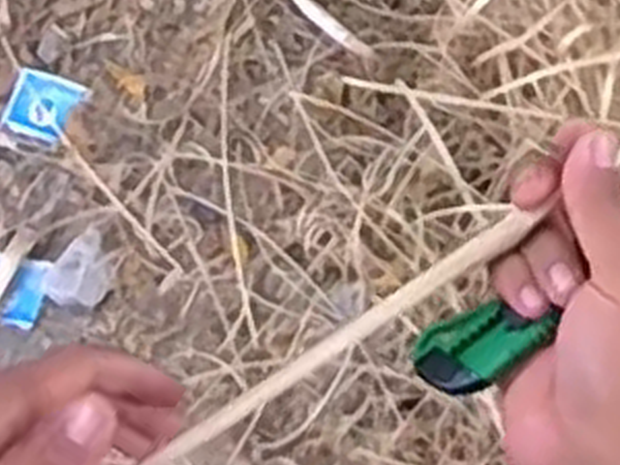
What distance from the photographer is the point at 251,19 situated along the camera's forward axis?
1.082 meters

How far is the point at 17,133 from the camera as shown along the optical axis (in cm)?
108.9

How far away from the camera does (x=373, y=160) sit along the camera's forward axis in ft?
3.310

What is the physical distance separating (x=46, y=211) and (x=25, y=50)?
5.97 inches

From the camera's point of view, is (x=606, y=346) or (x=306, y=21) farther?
(x=306, y=21)

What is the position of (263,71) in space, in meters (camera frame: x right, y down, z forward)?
(-0.042, -0.144, 1.065)

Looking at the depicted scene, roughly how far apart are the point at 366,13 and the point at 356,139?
0.131 meters

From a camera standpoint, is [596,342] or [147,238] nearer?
[596,342]

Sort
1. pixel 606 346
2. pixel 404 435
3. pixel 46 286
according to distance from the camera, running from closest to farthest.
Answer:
pixel 606 346 < pixel 404 435 < pixel 46 286

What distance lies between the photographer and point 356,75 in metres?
1.035

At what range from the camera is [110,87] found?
1.090 m

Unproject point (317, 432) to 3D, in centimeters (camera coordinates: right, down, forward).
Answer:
(0.6, 16.1, 96.9)

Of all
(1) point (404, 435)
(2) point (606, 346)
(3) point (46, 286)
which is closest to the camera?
(2) point (606, 346)

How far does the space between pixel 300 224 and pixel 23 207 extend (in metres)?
0.256

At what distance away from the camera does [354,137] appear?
1023 mm

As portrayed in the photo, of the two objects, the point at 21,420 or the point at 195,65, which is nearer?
the point at 21,420

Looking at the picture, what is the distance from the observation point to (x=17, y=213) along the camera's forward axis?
42.45 inches

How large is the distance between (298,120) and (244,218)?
0.096 meters

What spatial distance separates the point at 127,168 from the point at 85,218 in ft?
0.186

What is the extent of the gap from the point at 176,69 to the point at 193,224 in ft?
0.489

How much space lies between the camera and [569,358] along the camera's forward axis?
0.414 metres

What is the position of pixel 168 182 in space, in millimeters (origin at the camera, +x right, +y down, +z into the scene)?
(-124, -44, 1055)

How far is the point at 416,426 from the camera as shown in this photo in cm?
94.5
